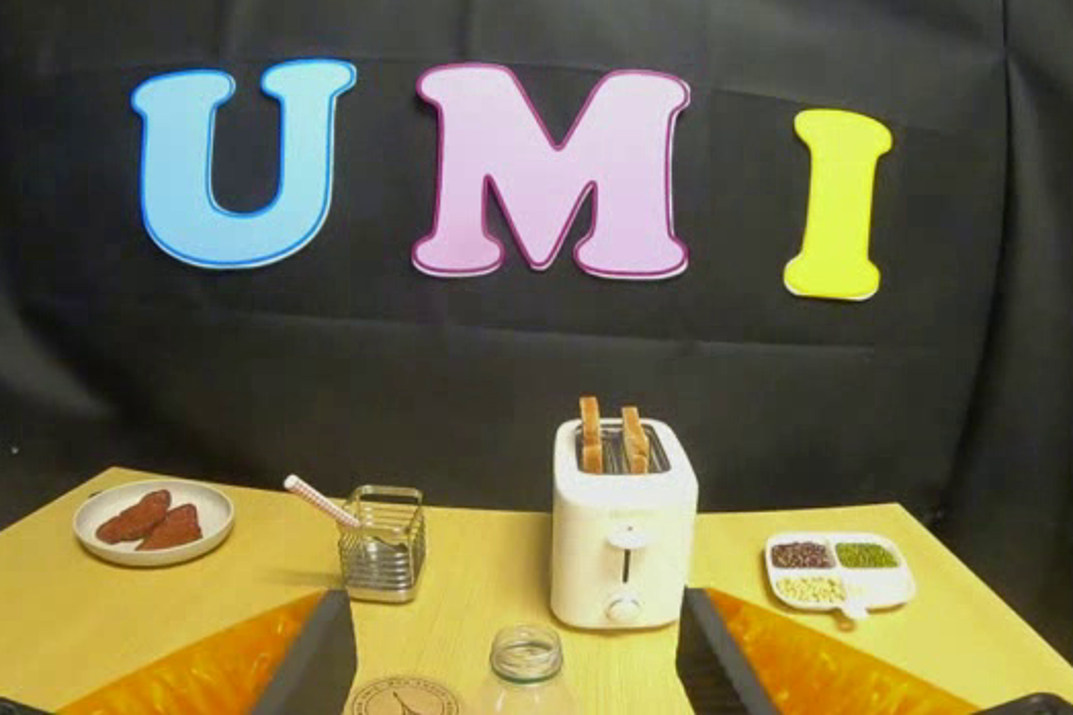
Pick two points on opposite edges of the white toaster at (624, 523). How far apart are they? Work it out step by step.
Actual span ≈ 11.5 cm
Opposite edges: (553, 523), (693, 523)
Apparent span = 693 - 553 = 140 px
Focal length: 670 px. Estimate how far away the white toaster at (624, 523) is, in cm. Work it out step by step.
Distance from the camera = focal length * actual span / apparent span = 670 * 11.5 / 140 = 55.0 cm
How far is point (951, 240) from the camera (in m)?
0.850
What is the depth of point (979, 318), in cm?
86.8
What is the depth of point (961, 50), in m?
0.810
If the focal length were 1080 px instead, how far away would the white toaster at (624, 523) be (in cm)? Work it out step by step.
Distance from the camera = focal length * actual span / apparent span = 1080 * 11.5 / 140 = 88.7 cm
